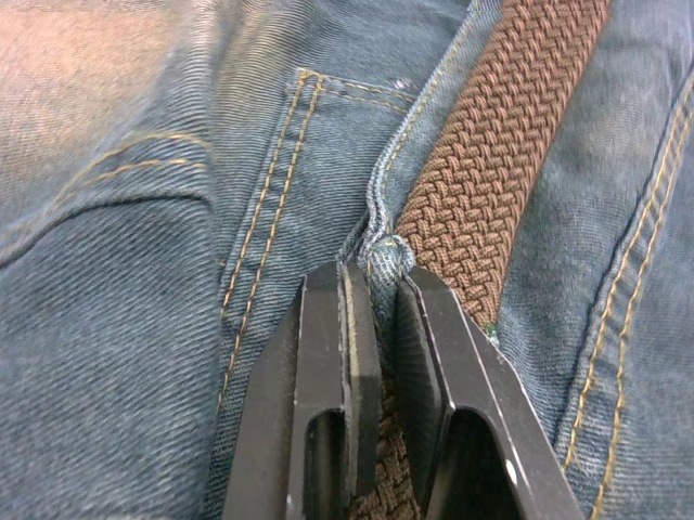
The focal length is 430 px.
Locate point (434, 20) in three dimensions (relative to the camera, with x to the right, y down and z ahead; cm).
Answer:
(3.2, -8.8, 15.6)

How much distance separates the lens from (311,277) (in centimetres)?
7.9

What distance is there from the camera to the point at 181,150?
9.4cm

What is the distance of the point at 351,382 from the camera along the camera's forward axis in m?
0.063

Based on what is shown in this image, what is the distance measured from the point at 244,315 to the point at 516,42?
115 mm

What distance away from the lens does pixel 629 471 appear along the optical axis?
85 mm

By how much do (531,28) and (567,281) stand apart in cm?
8.3

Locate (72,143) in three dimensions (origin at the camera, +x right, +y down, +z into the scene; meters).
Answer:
(-0.075, -0.032, 0.116)

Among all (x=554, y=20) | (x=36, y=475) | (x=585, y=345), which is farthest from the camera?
(x=554, y=20)

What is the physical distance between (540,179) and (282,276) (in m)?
0.080

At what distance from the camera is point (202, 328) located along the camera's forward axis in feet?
0.256

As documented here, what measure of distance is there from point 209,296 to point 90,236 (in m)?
0.025

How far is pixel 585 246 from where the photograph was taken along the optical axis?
0.364 ft

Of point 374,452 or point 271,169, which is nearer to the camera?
point 374,452

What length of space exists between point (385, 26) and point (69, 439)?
15.2 cm

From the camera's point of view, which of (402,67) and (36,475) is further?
(402,67)

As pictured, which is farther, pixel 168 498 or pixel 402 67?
pixel 402 67

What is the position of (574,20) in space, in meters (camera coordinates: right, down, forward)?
(0.074, -0.077, 0.137)

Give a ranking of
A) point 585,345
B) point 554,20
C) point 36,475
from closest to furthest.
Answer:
1. point 36,475
2. point 585,345
3. point 554,20

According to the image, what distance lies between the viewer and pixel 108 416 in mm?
66

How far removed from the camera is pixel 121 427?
0.217 ft

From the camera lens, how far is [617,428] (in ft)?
0.293
